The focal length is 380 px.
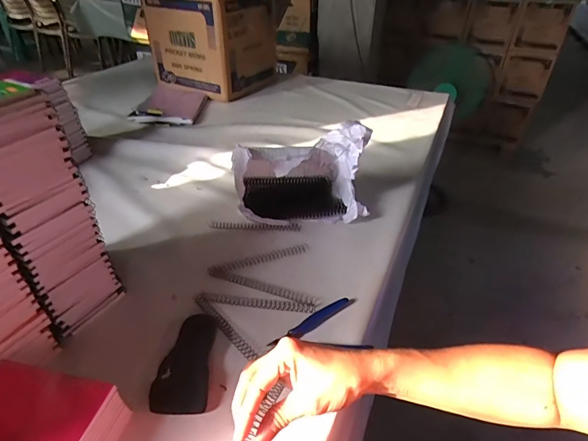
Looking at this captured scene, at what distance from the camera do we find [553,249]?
5.948ft

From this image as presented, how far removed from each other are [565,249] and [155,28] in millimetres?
1974

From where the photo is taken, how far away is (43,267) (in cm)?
41.9

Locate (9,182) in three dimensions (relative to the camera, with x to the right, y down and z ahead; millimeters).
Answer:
(-276, -37, 367)

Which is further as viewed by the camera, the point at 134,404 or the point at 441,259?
the point at 441,259

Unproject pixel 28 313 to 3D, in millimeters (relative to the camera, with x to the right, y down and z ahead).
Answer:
(-290, 101, 413)

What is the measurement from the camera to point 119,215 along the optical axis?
65.8cm

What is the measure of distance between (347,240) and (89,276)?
381 millimetres

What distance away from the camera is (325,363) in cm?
31.8

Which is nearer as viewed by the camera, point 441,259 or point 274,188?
point 274,188

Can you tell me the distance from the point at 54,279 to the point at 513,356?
0.490 meters

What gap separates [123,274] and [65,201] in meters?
0.164

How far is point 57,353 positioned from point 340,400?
1.128ft

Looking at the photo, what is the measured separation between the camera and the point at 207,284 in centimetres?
54.0

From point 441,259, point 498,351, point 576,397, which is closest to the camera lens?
point 576,397

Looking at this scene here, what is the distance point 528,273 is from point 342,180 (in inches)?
58.75

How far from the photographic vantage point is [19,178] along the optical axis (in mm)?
375

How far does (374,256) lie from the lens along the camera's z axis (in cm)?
63.0

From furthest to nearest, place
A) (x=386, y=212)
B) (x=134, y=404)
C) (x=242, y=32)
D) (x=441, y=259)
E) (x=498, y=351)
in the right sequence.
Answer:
1. (x=441, y=259)
2. (x=242, y=32)
3. (x=386, y=212)
4. (x=134, y=404)
5. (x=498, y=351)

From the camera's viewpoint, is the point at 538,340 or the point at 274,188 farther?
the point at 538,340

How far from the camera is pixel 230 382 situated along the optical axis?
1.374ft

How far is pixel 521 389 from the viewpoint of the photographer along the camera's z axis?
34.2cm

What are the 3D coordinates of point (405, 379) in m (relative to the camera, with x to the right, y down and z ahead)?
(0.099, 0.142, 0.338)
